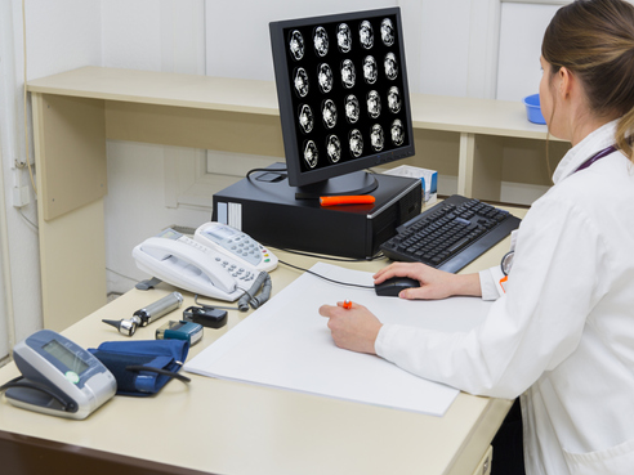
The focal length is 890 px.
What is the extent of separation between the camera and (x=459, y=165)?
2.37 m

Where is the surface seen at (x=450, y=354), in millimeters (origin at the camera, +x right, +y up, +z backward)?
(187, -164, -1252)

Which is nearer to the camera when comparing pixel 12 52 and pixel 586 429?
pixel 586 429

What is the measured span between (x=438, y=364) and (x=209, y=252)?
53 cm

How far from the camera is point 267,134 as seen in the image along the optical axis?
9.07ft

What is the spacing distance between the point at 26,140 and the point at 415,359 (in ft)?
5.91

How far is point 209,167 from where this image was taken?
9.93 feet

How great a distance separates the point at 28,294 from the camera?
287cm

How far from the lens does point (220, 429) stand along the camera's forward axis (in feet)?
3.78

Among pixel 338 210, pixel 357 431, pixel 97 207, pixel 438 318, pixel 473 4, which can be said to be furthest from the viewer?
pixel 97 207

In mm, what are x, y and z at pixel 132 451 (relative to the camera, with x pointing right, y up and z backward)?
(-227, -262, -1095)

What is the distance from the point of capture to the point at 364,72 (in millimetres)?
1932

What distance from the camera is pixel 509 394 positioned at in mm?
1236

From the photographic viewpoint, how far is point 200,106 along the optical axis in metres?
2.44

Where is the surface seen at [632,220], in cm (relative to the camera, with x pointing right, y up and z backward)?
(42, 2, -118)

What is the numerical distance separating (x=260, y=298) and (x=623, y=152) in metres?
0.65

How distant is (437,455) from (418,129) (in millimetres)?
1654

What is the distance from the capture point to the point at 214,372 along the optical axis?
1292mm

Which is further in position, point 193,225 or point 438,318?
point 193,225

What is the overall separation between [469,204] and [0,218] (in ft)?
4.65

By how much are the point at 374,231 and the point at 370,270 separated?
0.09 meters

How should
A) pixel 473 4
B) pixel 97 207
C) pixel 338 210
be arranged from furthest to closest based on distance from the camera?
1. pixel 97 207
2. pixel 473 4
3. pixel 338 210

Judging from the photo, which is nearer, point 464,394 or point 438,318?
point 464,394
